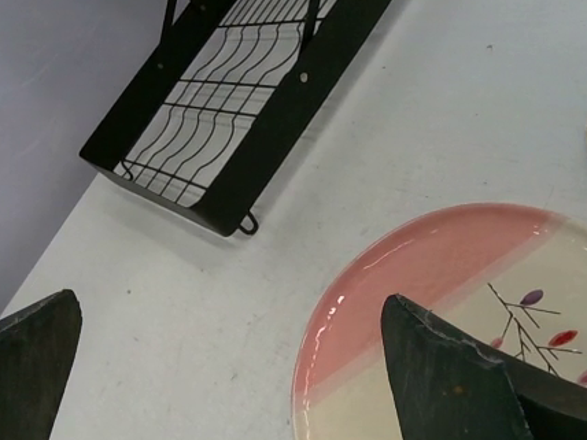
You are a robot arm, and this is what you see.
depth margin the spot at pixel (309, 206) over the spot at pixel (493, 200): 10 cm
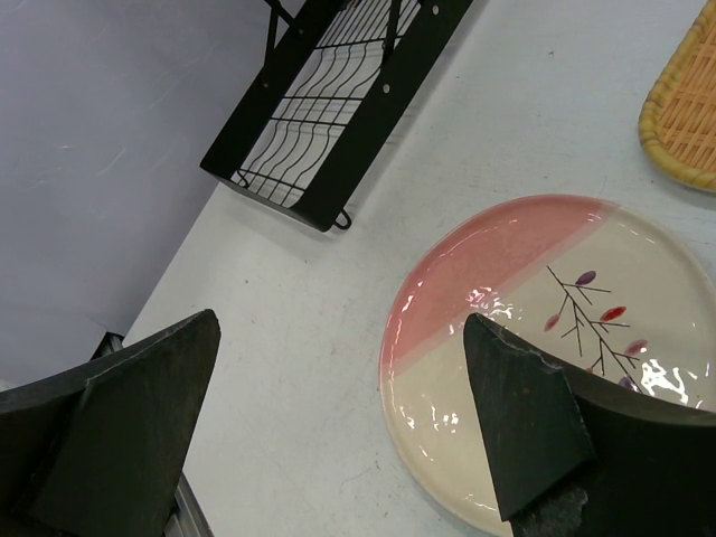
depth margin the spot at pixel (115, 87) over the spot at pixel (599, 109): 32 cm
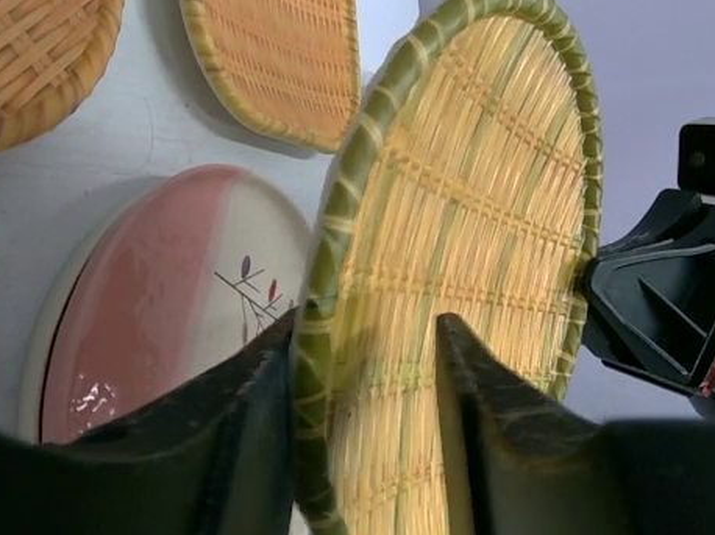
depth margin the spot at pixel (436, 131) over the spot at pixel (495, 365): 6 cm
